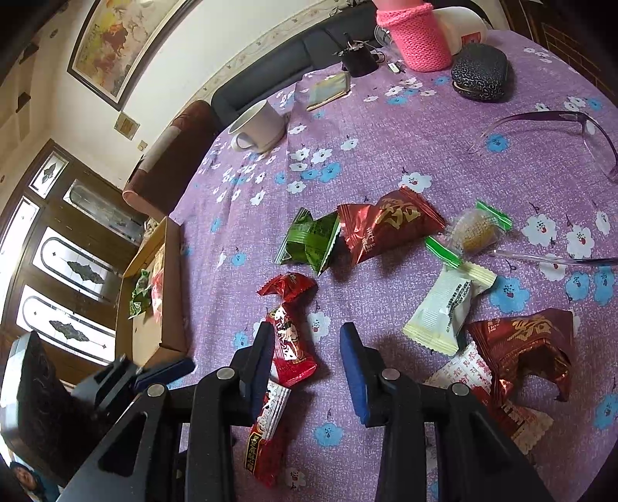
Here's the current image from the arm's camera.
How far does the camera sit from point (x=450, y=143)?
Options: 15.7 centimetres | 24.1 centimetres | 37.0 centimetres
15.7 centimetres
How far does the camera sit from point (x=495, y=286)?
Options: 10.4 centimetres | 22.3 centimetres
10.4 centimetres
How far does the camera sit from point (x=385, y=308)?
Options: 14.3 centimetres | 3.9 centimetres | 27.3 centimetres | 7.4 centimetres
14.3 centimetres
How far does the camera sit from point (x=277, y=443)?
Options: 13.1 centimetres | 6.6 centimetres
13.1 centimetres
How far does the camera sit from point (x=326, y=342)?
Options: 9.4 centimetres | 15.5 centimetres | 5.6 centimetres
15.5 centimetres
